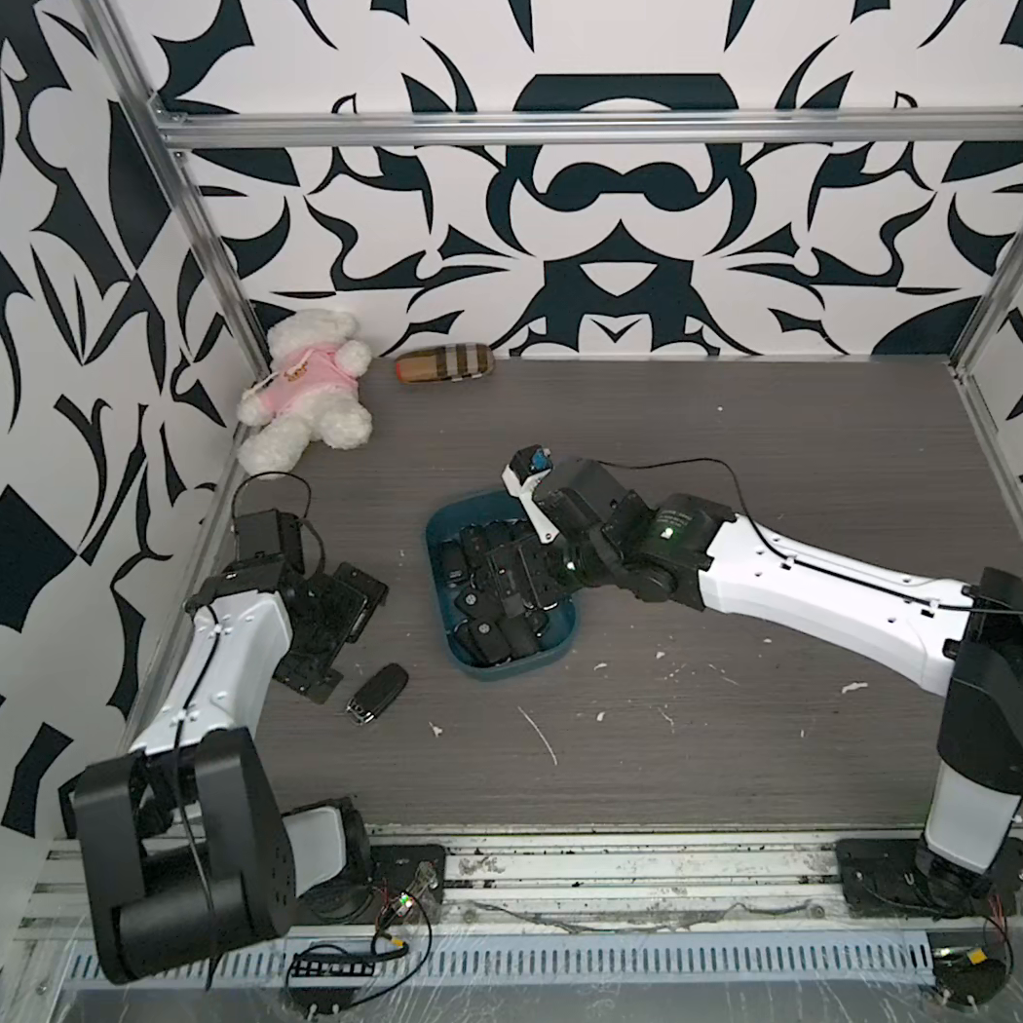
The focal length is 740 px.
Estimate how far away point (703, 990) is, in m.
0.70
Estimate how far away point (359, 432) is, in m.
0.99
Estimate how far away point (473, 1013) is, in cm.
68.9
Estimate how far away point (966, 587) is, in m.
0.49
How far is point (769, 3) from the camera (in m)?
0.85
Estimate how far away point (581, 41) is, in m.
0.88
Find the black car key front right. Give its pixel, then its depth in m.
(522, 632), 0.901 m
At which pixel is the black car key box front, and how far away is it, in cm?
(476, 641), 89.1 cm
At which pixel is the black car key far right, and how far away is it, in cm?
(502, 582), 69.5 cm
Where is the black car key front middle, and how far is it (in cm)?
(455, 563), 96.2 cm
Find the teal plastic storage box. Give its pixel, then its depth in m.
(451, 513), 0.967 m
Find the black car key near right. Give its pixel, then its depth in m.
(483, 612), 0.926 m
